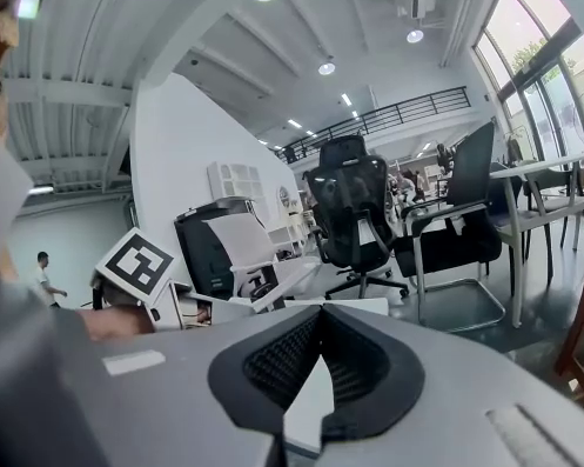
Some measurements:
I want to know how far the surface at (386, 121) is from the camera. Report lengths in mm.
4637 mm
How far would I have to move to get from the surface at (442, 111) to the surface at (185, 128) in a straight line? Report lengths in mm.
6667 mm
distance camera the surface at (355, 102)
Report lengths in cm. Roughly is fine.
505 cm
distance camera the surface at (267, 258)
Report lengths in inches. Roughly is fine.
51 in
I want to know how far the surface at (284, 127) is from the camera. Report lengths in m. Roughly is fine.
6.41 m
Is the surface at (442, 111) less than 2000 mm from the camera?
no
